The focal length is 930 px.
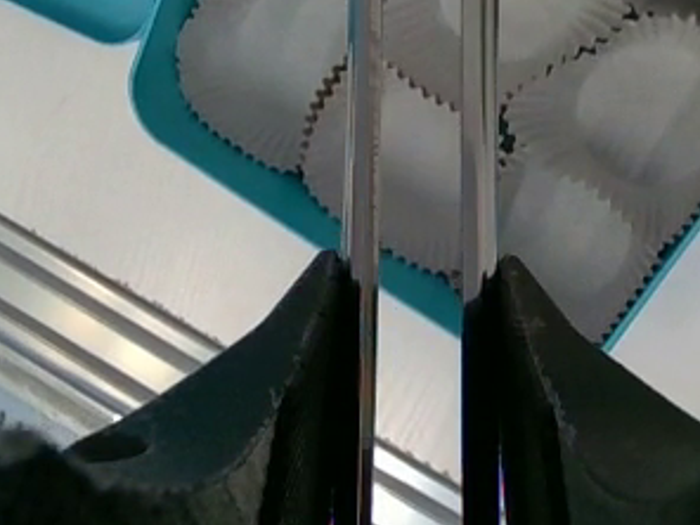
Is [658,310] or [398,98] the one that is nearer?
[398,98]

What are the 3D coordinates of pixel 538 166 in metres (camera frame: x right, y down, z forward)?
(0.062, -0.032, 0.301)

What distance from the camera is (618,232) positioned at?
11.69 inches

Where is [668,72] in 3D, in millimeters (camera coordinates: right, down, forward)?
(98, -58, 272)

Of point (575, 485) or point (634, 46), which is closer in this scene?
point (575, 485)

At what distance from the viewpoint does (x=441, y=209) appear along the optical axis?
33.0 centimetres

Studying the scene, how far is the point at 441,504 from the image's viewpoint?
414 millimetres

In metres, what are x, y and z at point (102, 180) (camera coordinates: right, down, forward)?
(-0.107, -0.036, 0.414)

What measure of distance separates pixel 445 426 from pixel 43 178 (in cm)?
20.9

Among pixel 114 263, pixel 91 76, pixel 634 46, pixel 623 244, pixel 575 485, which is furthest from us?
pixel 114 263

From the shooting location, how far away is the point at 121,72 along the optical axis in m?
0.39

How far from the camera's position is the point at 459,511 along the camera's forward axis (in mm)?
411

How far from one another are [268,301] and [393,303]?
58mm

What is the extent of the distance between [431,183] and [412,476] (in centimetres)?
14.8

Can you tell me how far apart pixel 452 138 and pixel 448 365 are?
11.1 centimetres

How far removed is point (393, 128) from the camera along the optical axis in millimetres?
320

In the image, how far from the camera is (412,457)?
410 millimetres

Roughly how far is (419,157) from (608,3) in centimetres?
8.6

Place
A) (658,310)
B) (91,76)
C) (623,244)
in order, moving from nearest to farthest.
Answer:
(623,244) → (658,310) → (91,76)

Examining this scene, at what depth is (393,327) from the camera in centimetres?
38.5

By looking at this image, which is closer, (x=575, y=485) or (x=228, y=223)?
(x=575, y=485)

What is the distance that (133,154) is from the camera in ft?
1.32

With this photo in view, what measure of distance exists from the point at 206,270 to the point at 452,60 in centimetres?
16.1
